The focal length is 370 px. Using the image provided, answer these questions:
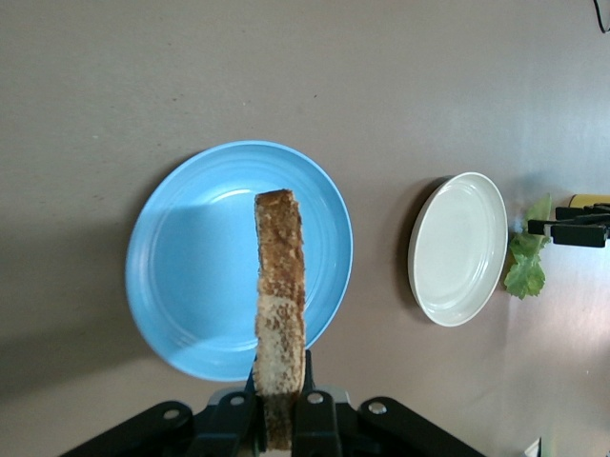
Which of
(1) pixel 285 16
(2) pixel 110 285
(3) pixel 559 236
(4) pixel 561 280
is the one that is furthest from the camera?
(4) pixel 561 280

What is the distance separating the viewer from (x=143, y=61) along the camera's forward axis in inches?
10.32

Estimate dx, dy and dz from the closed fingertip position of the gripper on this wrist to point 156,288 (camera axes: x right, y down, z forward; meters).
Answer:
(-0.104, -0.020, 0.113)

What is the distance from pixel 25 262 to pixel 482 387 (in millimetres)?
644

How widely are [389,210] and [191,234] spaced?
0.229 metres

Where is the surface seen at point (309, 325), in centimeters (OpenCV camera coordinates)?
(0.1, 9.0, 36.0)

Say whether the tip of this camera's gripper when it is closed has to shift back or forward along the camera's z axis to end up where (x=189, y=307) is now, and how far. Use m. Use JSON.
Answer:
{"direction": "forward", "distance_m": 0.132}

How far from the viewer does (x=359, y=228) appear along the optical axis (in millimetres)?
401

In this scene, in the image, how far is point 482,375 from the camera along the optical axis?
0.599 metres

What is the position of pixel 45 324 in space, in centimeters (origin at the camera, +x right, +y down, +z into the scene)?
(-18.0, 6.3, 25.0)

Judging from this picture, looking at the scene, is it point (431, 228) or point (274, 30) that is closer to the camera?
point (274, 30)

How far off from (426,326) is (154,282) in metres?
0.362

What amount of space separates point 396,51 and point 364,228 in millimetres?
194

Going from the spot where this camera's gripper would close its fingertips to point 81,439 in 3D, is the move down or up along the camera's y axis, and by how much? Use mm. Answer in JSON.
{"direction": "down", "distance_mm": 92}

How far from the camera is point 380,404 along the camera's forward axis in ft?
0.364

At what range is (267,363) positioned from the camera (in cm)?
12.1

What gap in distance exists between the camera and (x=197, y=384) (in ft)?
1.047

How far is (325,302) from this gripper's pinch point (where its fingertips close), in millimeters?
203

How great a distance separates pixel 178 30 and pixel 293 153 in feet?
0.409

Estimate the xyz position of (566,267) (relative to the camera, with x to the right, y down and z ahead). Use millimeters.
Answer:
(518, 69, 733)

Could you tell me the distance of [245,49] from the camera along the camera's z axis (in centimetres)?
30.2

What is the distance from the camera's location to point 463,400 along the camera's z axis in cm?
57.6

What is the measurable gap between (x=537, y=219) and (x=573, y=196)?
0.189 m

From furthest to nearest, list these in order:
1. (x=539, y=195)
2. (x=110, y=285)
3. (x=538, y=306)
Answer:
(x=538, y=306) > (x=539, y=195) > (x=110, y=285)

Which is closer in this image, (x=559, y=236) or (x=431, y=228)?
(x=431, y=228)

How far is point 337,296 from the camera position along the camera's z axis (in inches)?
14.42

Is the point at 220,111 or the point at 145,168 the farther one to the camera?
the point at 220,111
